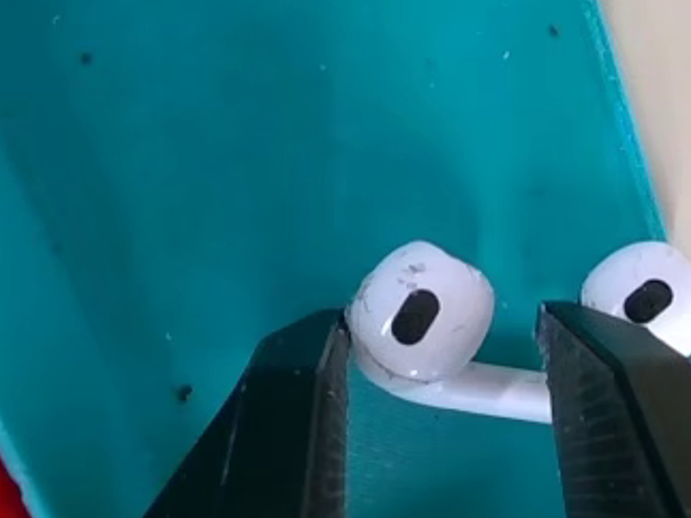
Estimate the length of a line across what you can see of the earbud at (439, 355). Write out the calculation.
Physical span ≈ 1.4 cm
Endpoints: (384, 389), (488, 327)
Apparent span = √((488 − 384)² + (389 − 327)²) = 121 px
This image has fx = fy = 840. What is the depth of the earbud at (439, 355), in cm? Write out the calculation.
Depth = focal length × physical span / apparent span = 840 × 1.4 / 121 = 9.7 cm
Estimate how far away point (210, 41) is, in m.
0.104
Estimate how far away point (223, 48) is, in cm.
10.4
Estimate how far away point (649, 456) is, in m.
0.067
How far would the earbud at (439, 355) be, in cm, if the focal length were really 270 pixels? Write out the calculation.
Depth = focal length × physical span / apparent span = 270 × 1.4 / 121 = 3.1 cm
